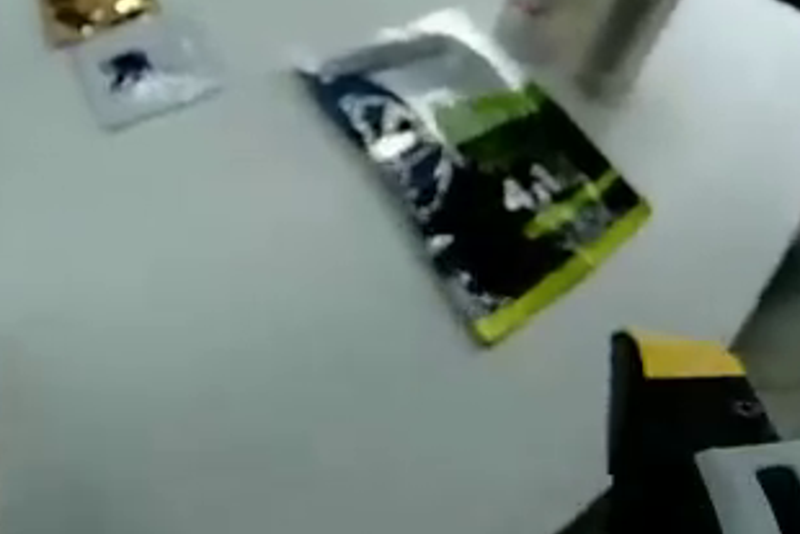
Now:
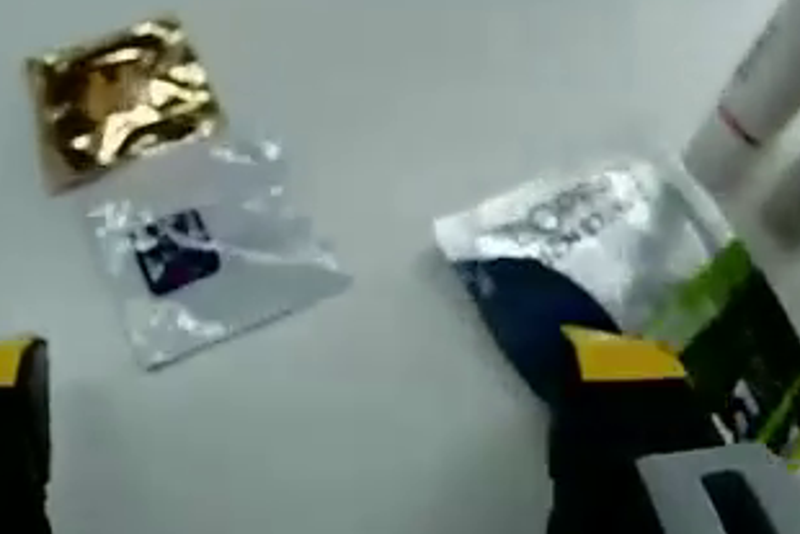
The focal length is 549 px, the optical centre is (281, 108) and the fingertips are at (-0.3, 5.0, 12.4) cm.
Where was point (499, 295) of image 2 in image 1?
[331, 96]
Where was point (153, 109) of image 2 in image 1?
[117, 6]
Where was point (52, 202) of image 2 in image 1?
[49, 55]
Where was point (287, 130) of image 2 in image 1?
[203, 13]
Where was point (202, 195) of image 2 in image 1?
[146, 44]
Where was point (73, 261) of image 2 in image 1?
[60, 86]
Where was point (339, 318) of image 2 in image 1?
[229, 102]
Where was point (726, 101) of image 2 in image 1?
out of view
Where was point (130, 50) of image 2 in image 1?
out of view
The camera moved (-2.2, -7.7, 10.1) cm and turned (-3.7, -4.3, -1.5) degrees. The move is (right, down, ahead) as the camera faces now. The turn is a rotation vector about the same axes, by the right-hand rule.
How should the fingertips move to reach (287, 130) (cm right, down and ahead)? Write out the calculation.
In image 1: (203, 13)
Lens distortion: small
Without the rotation = (203, 13) rotated by (3.7, 4.3, 1.5) degrees = (247, -25)
Shift in y = -25 - 130 = -155 px
Pixels from centre = -25 - 108 = -133 px
Depth = (focal length * move down - pixels from centre * move ahead) / shift = (549 * (-7.7) - (-133) * 10.1) / (-155) = (-4227.3 - (-1343.3)) / (-155) = -2884 / (-155) = 18.6 cm
Right of the camera = (x - centre x) * depth / focal length = (287 - 281) * 18.6 / 549 = 0.2 cm
Down from the camera = (y - centre y) * depth / focal length = (130 - 108) * 18.6 / 549 = 0.7 cm
From the fingertips = (right, down, depth) - fingertips = (0.2, 0.7, 18.6) - (-0.3, 5.0, 12.4) = (0.5, -4.3, 6.2) cm
Is that point where the fingertips would close? no
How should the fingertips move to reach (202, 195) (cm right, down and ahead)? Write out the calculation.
In image 1: (146, 44)
Lens distortion: small
Without the rotation = (146, 44) rotated by (3.7, 4.3, 1.5) degrees = (190, 6)
Shift in y = 6 - 195 = -189 px
Pixels from centre = 6 - 108 = -102 px
Depth = (focal length * move down - pixels from centre * move ahead) / shift = (549 * (-7.7) - (-102) * 10.1) / (-189) = (-4227.3 - (-1030.2)) / (-189) = -3197.1 / (-189) = 16.9 cm
Right of the camera = (x - centre x) * depth / focal length = (202 - 281) * 16.9 / 549 = -2.4 cm
Down from the camera = (y - centre y) * depth / focal length = (195 - 108) * 16.9 / 549 = 2.7 cm
From the fingertips = (right, down, depth) - fingertips = (-2.4, 2.7, 16.9) - (-0.3, 5.0, 12.4) = (-2.1, -2.3, 4.5) cm
Is that point where the fingertips would close? no
